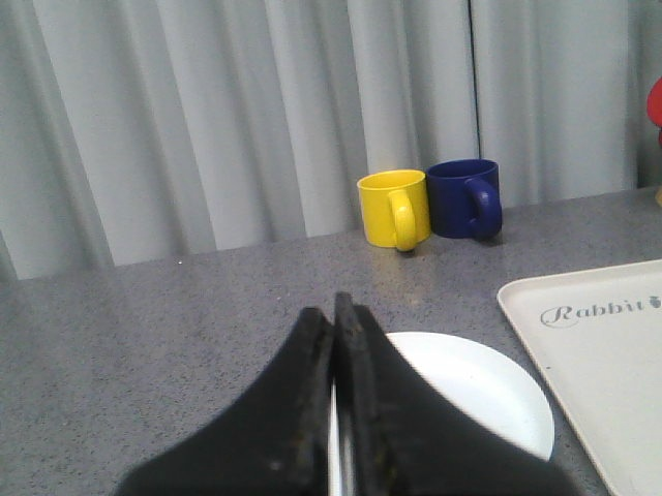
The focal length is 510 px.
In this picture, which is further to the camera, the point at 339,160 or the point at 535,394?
the point at 339,160

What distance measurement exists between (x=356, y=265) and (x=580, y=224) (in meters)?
0.275

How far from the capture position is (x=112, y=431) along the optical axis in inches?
15.38

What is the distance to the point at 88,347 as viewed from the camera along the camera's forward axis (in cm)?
52.6

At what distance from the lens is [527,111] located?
66.6cm

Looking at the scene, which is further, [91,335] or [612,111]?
[612,111]

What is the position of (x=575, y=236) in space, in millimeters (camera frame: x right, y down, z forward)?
(279, 13, 585)

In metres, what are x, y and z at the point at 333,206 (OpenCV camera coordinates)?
(0.002, -0.027, 0.718)

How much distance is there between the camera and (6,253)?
0.760 m

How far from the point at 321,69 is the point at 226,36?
0.427ft

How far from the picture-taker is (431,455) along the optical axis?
2.44 inches

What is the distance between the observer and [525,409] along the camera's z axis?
13.03 inches

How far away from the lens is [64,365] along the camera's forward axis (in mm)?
500

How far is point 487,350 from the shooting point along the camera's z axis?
37.8 cm

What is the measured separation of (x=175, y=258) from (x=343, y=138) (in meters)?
0.302

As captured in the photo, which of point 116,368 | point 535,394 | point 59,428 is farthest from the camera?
point 116,368

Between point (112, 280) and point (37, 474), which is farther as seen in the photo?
point (112, 280)

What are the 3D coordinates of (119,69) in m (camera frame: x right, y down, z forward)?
(-0.278, -0.203, 0.669)

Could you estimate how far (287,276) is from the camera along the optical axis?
24.17 inches

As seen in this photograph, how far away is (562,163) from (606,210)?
0.086 meters

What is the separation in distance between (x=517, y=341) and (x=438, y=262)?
6.83 inches

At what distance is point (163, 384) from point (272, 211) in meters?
0.345

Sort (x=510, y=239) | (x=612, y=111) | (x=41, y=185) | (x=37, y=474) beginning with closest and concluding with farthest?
(x=37, y=474) → (x=510, y=239) → (x=612, y=111) → (x=41, y=185)
